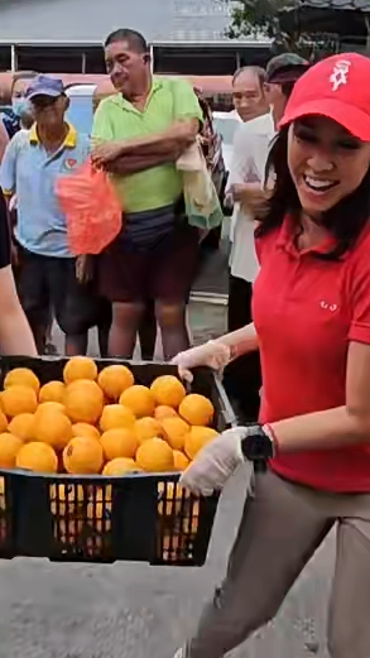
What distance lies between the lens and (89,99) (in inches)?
466

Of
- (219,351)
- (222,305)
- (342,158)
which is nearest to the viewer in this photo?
(342,158)

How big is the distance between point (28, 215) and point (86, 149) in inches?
19.8

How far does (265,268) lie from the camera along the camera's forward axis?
2070 millimetres

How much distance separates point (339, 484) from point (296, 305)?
16.1 inches

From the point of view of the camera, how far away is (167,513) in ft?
6.19

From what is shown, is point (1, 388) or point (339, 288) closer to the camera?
point (339, 288)

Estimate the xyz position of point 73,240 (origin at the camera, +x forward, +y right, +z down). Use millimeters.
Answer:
(4759, -592, -472)

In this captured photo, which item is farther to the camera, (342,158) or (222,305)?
(222,305)

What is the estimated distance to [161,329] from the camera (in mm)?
4952

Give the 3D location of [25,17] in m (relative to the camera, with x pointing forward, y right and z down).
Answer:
(30.35, -5.46, -10.71)

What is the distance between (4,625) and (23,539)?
1358 mm

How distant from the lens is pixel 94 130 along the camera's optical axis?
15.4 ft

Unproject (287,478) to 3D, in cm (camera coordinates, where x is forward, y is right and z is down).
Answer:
(210, 23, 34)

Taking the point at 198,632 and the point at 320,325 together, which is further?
the point at 198,632

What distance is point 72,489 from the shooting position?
1.84 meters

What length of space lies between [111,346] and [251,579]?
286 cm

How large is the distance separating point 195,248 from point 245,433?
118 inches

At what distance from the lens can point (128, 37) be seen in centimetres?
453

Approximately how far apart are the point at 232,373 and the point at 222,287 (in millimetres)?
3609

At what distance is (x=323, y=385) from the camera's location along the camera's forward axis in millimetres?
1983

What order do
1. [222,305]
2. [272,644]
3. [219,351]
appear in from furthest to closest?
[222,305] → [272,644] → [219,351]

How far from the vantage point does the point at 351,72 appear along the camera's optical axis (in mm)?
1750
